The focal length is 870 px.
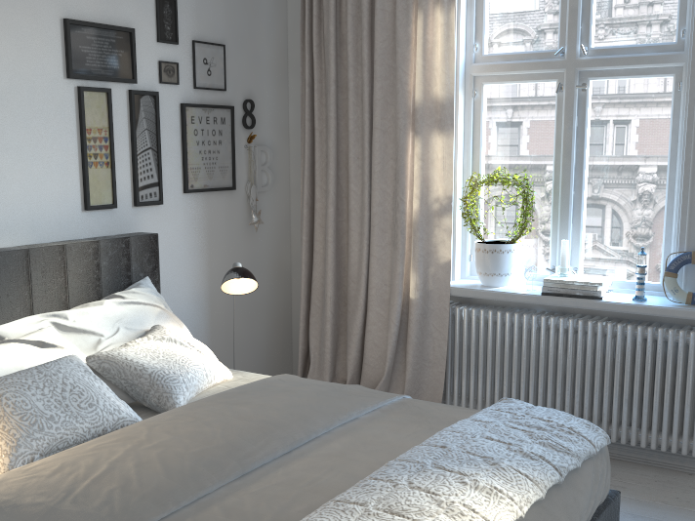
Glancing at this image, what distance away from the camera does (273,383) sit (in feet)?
10.0

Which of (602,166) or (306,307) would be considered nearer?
(602,166)

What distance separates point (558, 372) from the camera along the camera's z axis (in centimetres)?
394

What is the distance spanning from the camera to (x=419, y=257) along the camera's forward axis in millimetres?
4127

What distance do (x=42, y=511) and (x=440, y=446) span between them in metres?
1.03

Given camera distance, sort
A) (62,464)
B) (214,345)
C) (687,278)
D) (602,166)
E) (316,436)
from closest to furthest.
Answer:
1. (62,464)
2. (316,436)
3. (687,278)
4. (602,166)
5. (214,345)

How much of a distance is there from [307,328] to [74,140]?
1569 millimetres

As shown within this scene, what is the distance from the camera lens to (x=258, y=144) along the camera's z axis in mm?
4570

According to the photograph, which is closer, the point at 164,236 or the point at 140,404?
the point at 140,404

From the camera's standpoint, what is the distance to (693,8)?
362 cm

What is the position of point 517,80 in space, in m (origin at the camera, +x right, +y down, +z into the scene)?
(0.81, -0.85, 4.15)

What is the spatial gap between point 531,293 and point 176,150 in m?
1.77

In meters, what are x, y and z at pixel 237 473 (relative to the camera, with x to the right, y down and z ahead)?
(-0.29, 0.57, 2.28)

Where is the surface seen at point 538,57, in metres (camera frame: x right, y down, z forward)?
(0.89, -0.95, 4.09)

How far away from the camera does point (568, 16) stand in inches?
156

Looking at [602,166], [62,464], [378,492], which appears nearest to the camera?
[378,492]

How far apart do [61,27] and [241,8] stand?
1.14 metres

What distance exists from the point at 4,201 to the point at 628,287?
106 inches

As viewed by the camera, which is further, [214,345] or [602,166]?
[214,345]

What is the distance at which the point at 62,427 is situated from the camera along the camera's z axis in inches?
98.1

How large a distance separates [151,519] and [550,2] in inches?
121

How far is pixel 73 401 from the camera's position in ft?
8.50

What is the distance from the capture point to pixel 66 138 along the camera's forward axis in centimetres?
354
